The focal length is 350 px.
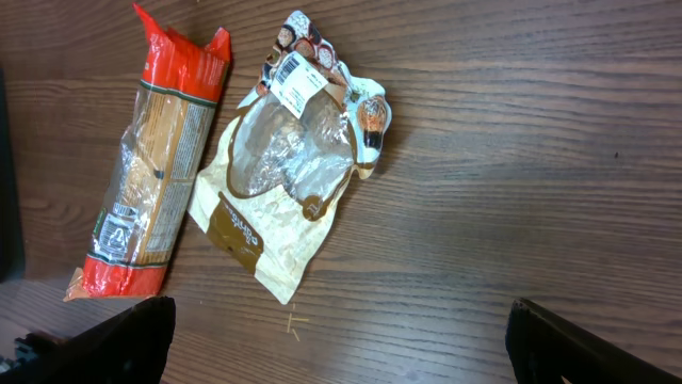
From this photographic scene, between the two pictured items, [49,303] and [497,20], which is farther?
[49,303]

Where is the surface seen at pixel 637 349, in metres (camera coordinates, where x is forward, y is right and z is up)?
(0.232, 0.203, -0.107)

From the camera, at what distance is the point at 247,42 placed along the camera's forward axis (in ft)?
1.08

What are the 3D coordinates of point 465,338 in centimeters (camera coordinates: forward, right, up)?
(27.4, 10.2, -11.8)

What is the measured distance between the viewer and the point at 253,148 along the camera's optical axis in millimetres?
311

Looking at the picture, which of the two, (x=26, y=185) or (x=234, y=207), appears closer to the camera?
(x=234, y=207)

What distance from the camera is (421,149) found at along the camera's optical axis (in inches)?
10.84

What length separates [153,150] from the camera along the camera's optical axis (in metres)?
0.32

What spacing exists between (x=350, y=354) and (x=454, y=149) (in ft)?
0.67

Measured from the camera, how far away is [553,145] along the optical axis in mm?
241

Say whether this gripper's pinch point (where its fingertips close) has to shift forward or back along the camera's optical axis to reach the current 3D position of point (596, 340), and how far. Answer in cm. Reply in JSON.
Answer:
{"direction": "back", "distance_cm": 2.6}

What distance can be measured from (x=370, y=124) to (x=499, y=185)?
0.348 ft

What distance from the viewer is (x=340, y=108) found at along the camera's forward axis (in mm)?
264

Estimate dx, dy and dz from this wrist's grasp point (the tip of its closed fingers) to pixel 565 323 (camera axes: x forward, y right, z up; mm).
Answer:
(-18, 51, 5)

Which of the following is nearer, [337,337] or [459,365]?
[459,365]

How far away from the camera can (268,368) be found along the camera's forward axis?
35.1cm

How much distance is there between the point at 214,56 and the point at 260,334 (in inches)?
10.84

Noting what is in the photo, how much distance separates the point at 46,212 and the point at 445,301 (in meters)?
0.53

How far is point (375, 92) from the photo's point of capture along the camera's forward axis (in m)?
0.25

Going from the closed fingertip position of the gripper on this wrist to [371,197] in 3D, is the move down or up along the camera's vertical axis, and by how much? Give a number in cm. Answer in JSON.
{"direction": "up", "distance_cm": 2.8}

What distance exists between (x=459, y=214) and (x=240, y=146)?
0.667 ft

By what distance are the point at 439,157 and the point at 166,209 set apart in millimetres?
267

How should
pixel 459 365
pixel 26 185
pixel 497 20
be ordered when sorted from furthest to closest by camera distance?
1. pixel 26 185
2. pixel 459 365
3. pixel 497 20

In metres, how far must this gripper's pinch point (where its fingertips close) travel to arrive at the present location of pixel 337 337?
0.24

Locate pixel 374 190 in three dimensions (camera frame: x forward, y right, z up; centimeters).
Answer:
(29.3, 3.1, 0.0)

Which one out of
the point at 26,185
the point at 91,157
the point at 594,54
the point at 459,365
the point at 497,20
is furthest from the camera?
the point at 26,185

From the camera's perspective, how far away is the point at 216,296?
0.37m
